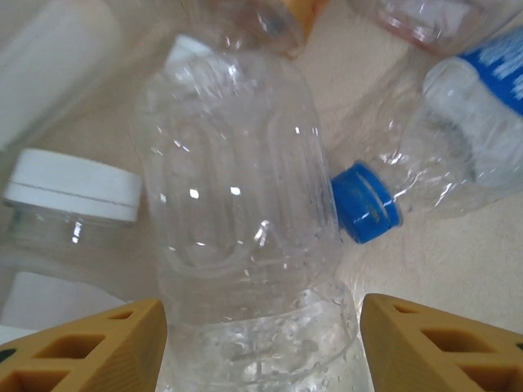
The in-plane displacement between the gripper axis and the blue cap seen at x=368, y=208 amounts to 1.6 inches right and 0.6 inches up.
I need to move sideways to line up with the white cap seen at x=47, y=180, and the move is 2.7 inches left.
Depth-wise, along the approach, the blue cap seen at x=368, y=208 lies in front of the fingers by 1.4 inches.
Only counting the approach direction, the white cap seen at x=47, y=180 is forward of the fingertip plane by 0.9 inches.
The vertical component of the white cap seen at x=47, y=180's offset from the gripper axis, in the wrist image, is 1.3 inches up.
